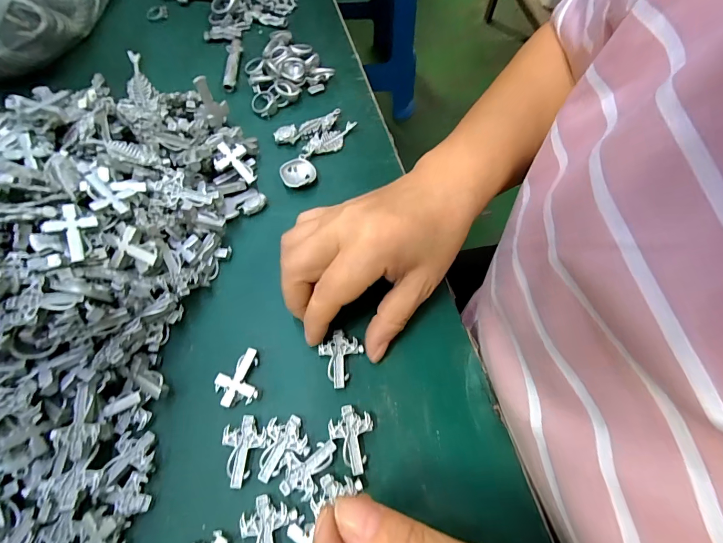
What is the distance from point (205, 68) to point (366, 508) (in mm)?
388

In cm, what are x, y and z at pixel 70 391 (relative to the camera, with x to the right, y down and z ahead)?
(-15.8, 6.5, 20.2)

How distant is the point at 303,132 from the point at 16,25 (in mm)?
237

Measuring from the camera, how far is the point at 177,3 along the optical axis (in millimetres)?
388

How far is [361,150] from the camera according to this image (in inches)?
12.33

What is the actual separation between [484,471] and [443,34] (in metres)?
1.66

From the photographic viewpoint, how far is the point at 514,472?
0.708ft

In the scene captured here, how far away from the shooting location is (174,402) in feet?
0.72

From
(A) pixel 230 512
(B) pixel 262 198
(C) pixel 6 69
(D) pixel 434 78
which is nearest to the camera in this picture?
(A) pixel 230 512

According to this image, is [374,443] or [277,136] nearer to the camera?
[374,443]

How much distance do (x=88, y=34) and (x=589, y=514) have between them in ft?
1.73

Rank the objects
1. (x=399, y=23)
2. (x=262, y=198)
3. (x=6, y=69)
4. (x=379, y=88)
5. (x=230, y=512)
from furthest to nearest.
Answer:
(x=379, y=88) > (x=399, y=23) > (x=6, y=69) > (x=262, y=198) > (x=230, y=512)

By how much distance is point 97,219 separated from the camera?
0.22 meters

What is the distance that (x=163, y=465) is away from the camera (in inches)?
8.13

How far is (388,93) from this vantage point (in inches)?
48.08

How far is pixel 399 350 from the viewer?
23.9 cm

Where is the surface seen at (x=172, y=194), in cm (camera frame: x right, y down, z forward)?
(-12.5, -5.1, 24.7)

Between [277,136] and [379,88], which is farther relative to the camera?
[379,88]

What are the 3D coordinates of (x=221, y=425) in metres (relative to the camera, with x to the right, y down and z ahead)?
(-0.081, 0.089, 0.216)

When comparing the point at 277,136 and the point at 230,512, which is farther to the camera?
the point at 277,136

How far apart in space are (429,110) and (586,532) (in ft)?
4.54

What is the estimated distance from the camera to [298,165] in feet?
0.97

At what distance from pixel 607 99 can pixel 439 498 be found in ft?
0.73
